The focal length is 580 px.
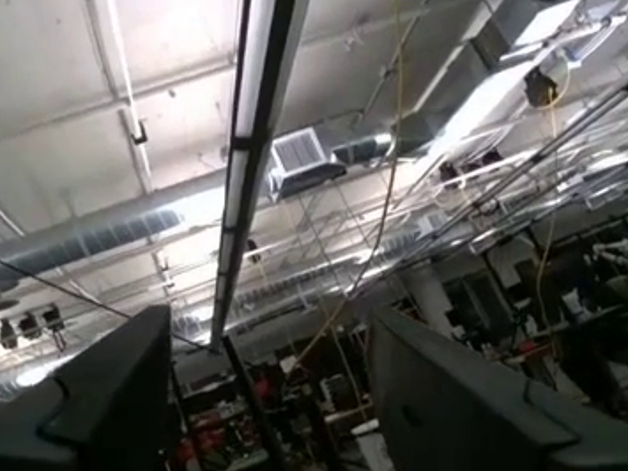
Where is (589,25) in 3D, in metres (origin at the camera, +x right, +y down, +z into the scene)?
(1.906, -1.475, 4.387)

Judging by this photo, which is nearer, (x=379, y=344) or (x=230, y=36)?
(x=379, y=344)

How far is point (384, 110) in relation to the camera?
4691 millimetres

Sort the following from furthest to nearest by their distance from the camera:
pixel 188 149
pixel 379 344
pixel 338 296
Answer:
pixel 338 296, pixel 188 149, pixel 379 344

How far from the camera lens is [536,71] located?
4943mm

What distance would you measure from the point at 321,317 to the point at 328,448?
13.007ft

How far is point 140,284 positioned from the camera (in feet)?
16.407

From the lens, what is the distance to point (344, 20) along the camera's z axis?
345.2 cm

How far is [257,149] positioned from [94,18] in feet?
3.063

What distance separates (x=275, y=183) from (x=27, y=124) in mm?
1712

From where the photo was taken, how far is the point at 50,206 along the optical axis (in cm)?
362.9

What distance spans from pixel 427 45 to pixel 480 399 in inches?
170.16

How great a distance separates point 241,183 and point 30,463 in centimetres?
280.6

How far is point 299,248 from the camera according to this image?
565.1 centimetres

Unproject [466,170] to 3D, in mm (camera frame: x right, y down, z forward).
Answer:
(1438, -627, 5890)

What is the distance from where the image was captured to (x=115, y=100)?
9.791ft

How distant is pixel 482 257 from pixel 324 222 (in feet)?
5.251

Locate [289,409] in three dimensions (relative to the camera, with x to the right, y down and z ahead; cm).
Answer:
(-7.7, 51.0, 169.8)

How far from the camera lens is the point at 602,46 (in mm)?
5231

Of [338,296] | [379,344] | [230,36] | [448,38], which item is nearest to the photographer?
[379,344]

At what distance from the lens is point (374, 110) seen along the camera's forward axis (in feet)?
15.128

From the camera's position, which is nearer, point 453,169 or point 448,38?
point 448,38
